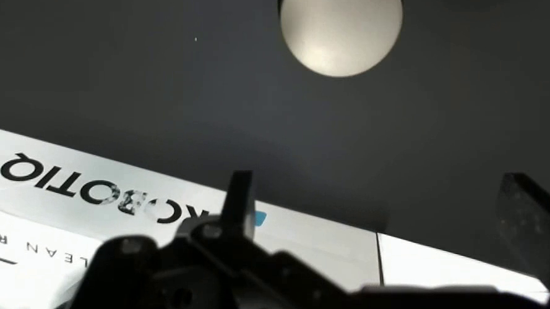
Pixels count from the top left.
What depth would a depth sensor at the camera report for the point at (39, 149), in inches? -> Approx. 15.3 inches
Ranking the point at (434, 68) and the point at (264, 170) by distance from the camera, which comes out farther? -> The point at (264, 170)
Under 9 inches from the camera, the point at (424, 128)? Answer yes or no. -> No
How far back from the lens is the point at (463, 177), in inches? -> Approx. 14.6 inches
